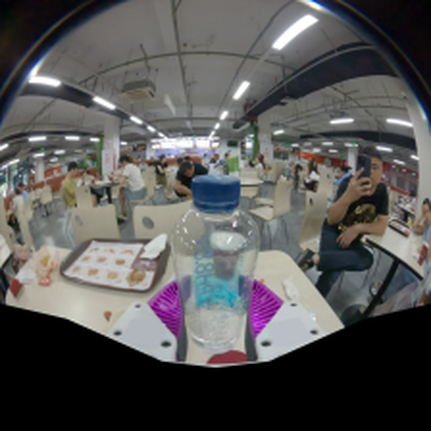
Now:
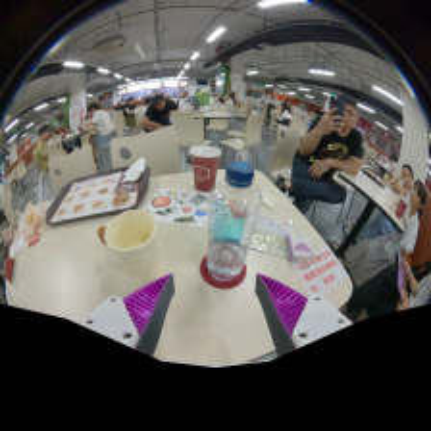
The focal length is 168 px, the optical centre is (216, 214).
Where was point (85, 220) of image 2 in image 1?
[98, 288]
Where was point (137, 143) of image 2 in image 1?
[161, 214]
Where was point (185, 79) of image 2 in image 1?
[216, 140]
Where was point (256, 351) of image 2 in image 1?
out of view
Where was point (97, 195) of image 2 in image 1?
[113, 264]
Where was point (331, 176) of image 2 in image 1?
[360, 240]
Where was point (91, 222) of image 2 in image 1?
[103, 292]
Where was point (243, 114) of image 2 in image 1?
[272, 178]
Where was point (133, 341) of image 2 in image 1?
on the gripper
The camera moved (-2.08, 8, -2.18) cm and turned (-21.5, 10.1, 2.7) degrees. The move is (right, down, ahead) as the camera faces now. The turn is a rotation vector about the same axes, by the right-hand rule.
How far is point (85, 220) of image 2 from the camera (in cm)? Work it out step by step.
Match in image 1: (98, 288)
Lens distortion: too large to triangulate
Estimated depth ≈ 37.9 cm
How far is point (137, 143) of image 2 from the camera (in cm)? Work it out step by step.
Match in image 1: (161, 214)
Lens distortion: too large to triangulate
Estimated depth ≈ 67.7 cm
